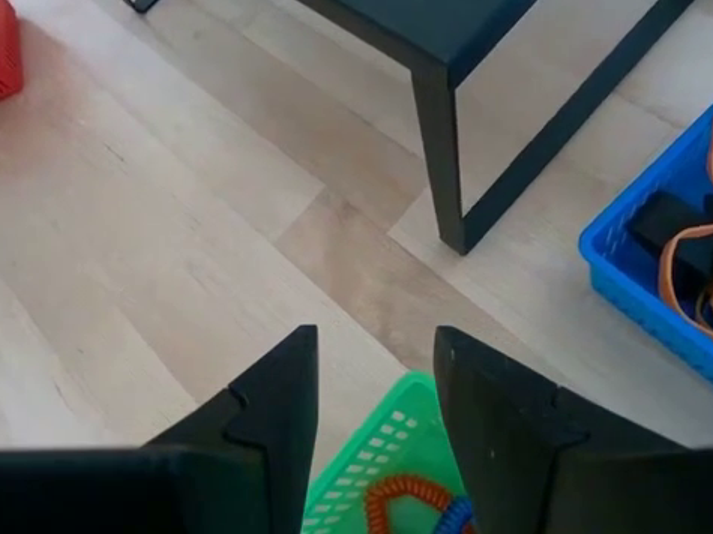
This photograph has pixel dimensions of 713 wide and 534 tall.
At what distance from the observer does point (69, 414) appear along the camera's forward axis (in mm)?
278

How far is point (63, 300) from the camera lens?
0.995 feet

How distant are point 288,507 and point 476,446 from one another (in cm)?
3.4

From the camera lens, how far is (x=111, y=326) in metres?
0.291

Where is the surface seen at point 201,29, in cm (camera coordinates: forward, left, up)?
(35.2, 11.4, 17.5)

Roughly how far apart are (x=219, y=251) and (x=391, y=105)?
137 mm

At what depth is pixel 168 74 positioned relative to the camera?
34.5cm

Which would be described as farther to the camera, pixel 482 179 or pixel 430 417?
pixel 482 179

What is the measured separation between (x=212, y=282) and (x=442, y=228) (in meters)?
0.138

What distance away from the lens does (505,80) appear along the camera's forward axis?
0.948ft

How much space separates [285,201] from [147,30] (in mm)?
196

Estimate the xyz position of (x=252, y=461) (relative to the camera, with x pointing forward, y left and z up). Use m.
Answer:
(0.052, 0.011, -0.021)

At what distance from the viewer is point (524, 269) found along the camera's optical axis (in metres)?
0.253

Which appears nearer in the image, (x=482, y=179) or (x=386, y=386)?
(x=386, y=386)

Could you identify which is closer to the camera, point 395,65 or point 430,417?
point 430,417

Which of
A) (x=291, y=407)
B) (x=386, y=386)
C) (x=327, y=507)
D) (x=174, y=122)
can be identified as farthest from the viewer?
(x=174, y=122)

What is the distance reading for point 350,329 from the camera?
261 mm

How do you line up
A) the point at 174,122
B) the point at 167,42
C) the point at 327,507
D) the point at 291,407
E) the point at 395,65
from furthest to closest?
1. the point at 167,42
2. the point at 174,122
3. the point at 395,65
4. the point at 327,507
5. the point at 291,407

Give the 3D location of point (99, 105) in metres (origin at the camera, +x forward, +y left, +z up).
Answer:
(0.349, 0.189, 0.119)

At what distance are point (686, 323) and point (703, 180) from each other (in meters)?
0.101

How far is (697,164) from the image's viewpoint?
23.9 cm

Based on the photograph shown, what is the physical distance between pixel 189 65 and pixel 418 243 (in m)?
0.215

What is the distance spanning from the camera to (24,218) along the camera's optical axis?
1.086 feet
